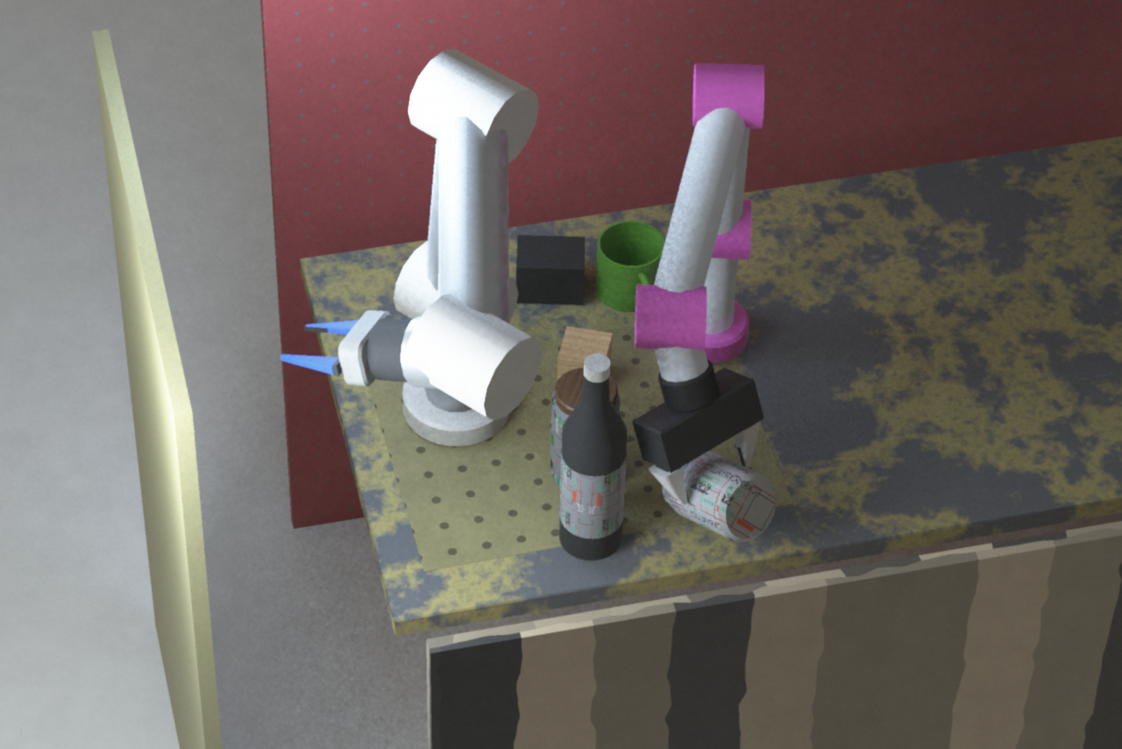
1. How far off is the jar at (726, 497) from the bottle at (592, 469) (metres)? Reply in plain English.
My estimate is 0.16 metres.
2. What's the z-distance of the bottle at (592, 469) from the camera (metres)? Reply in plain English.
That's 3.91 metres.
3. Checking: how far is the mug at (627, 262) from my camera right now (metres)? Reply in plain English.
Approximately 4.37 metres.
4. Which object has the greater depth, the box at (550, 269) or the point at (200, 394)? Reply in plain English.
The point at (200, 394) sits farther back.
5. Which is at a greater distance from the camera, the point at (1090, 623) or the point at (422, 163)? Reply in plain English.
The point at (422, 163), it's more distant.
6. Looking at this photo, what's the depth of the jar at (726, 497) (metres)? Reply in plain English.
I'd say 3.94 metres.
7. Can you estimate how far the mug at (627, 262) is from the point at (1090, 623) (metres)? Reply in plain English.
It comes to 0.86 metres.
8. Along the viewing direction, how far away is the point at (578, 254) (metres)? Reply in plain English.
About 4.30 metres from the camera.
